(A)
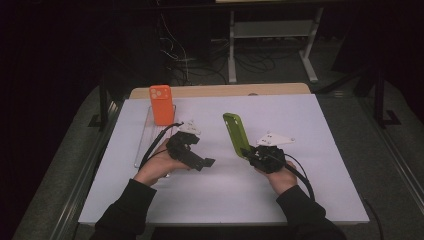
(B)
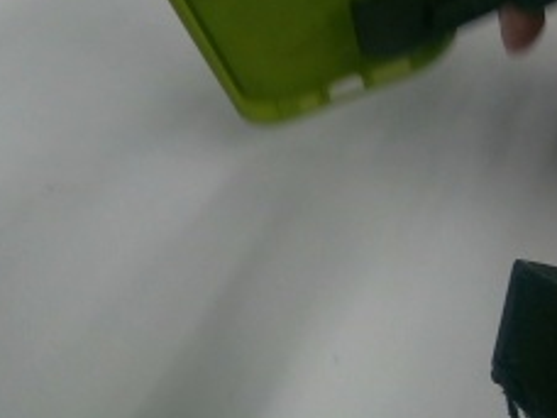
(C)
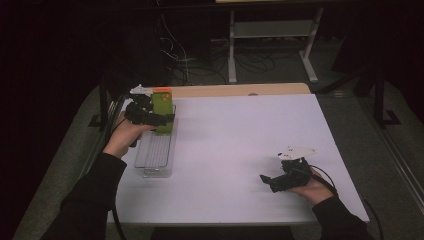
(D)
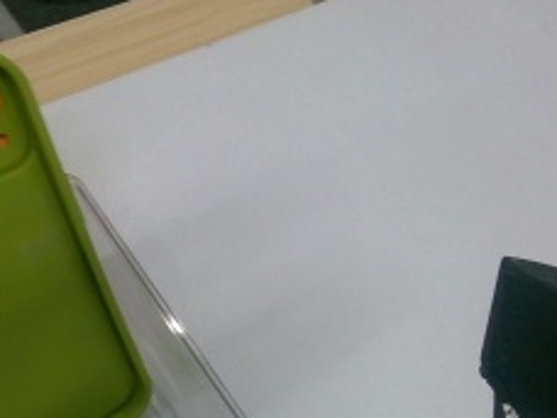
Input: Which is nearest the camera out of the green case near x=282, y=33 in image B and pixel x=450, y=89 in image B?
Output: The green case near x=282, y=33 in image B
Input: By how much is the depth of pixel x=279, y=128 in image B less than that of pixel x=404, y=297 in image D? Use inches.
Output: 1.6 inches
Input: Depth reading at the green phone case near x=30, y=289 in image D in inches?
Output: 7.1 inches
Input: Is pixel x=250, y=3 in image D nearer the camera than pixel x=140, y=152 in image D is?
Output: No
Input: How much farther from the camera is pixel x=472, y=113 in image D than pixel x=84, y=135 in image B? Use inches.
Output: 6.5 inches
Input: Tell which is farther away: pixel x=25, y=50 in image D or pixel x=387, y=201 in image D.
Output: Pixel x=25, y=50 in image D
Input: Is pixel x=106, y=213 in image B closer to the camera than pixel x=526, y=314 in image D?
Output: No
